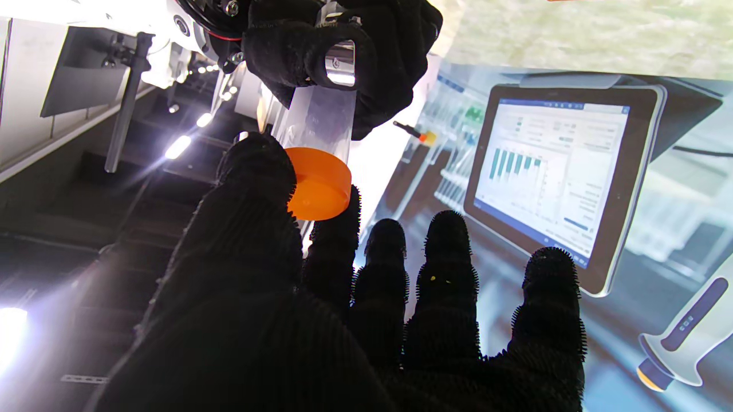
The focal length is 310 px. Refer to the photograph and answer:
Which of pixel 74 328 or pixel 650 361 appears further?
pixel 74 328

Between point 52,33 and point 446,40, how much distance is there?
13.752 ft

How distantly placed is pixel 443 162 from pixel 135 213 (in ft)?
14.76

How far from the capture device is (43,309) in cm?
254.4

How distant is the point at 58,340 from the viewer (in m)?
2.39

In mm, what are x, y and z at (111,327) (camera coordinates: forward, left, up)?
(2669, 2171, -1052)

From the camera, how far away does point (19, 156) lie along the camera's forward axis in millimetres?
3173

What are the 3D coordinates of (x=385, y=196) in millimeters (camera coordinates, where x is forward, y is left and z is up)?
(1127, -81, 31)

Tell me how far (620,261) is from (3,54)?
4.15 metres

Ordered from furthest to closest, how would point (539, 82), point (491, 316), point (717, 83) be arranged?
point (539, 82)
point (491, 316)
point (717, 83)

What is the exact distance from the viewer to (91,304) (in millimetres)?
2765

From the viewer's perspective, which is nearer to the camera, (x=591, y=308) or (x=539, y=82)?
(x=591, y=308)

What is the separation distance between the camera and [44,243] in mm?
3056

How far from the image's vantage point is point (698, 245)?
1.474 feet

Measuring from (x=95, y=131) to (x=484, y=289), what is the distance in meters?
5.56

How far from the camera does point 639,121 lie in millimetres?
562

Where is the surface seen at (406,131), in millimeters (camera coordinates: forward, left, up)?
(1022, -143, 241)

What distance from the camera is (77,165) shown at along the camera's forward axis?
4.12 metres

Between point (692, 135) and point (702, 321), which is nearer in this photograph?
point (702, 321)

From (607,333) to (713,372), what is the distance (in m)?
0.12

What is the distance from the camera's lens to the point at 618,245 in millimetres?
535

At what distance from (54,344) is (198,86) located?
4042 millimetres

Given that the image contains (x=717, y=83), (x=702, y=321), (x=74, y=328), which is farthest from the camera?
(x=74, y=328)
